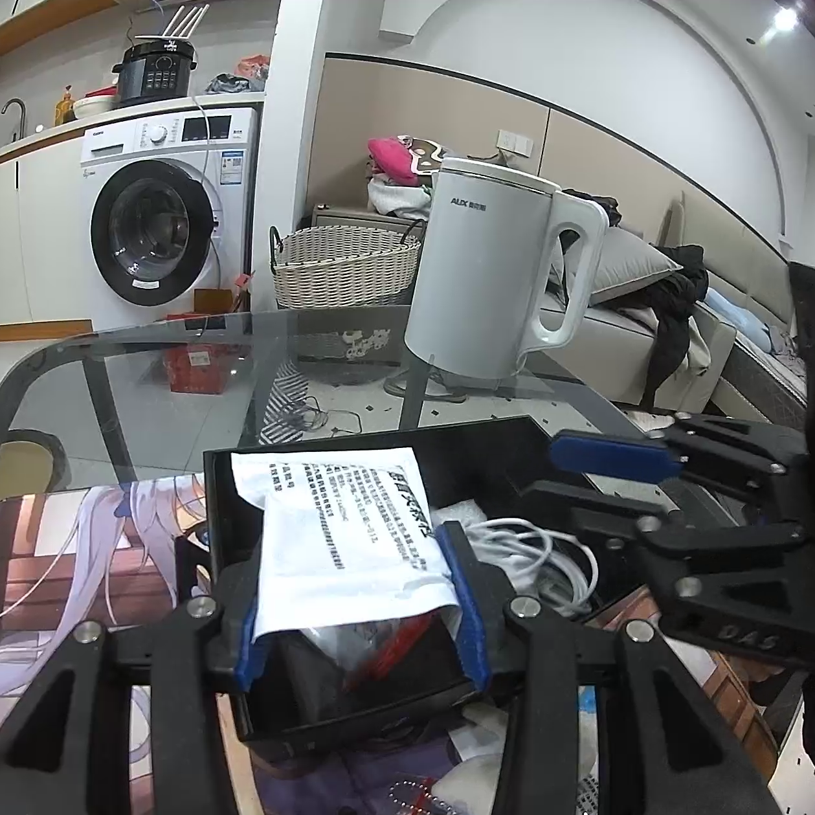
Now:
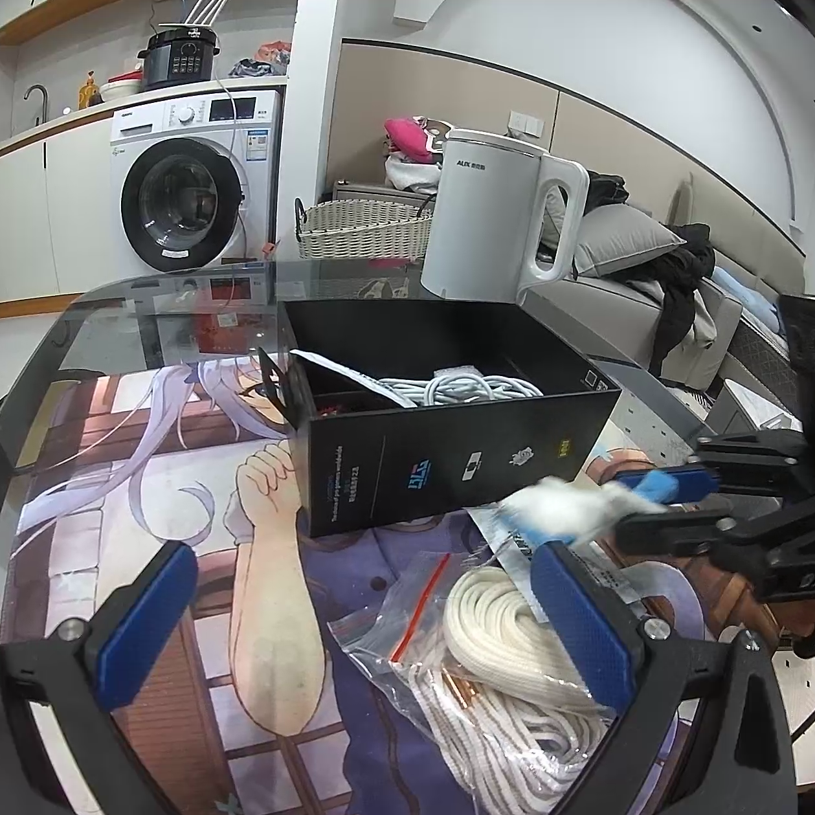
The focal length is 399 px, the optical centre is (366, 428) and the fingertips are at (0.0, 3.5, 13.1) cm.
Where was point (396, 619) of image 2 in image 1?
out of view
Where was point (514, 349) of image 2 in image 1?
[524, 474]
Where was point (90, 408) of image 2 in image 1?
[13, 544]
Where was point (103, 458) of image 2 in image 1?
[29, 625]
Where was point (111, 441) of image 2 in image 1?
[36, 601]
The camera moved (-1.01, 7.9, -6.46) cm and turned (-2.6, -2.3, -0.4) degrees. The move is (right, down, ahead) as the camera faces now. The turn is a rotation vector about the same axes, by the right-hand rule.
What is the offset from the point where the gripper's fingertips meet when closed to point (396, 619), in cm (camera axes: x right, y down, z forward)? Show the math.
Match in image 1: out of view, so can't triangulate
Depth by eye ≈ 15.6 cm
Right of the camera ≈ 1.3 cm
Down from the camera ≈ 8.2 cm
From the fingertips = (right, down, depth) - fingertips = (1.3, 8.2, 15.6) - (0.0, 3.5, 13.1) = (1.3, 4.7, 2.5) cm
Between the fingers? no
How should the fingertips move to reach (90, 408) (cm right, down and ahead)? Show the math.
Match in image 1: (13, 544)
Lens distortion: too large to triangulate
Depth by eye ≈ 24.7 cm
Right of the camera ≈ -20.7 cm
Down from the camera ≈ -1.5 cm
From the fingertips = (right, down, depth) - fingertips = (-20.7, -1.5, 24.7) - (0.0, 3.5, 13.1) = (-20.7, -5.0, 11.6) cm
Between the fingers? no
